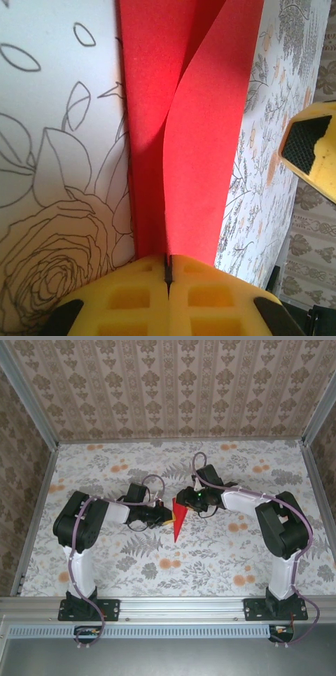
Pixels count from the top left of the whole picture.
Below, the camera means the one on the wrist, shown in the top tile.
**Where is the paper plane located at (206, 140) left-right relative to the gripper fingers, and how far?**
0.6 inches right

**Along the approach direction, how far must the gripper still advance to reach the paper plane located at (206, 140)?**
1.3 inches

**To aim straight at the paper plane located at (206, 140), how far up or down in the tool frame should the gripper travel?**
1.4 inches up

